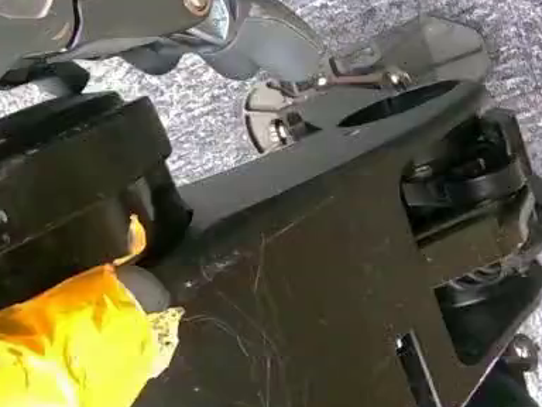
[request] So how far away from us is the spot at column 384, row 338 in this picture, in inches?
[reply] I'd estimate 6.6 inches.
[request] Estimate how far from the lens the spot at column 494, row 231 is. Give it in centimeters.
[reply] About 19.4 centimeters from the camera.
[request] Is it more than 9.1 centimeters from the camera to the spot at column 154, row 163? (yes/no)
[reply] yes
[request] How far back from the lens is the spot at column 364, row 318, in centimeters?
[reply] Its depth is about 16.4 centimeters.
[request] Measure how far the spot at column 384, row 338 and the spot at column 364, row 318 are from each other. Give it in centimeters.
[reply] approx 1.0 centimeters
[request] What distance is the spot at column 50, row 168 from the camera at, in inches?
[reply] It's about 4.5 inches away.
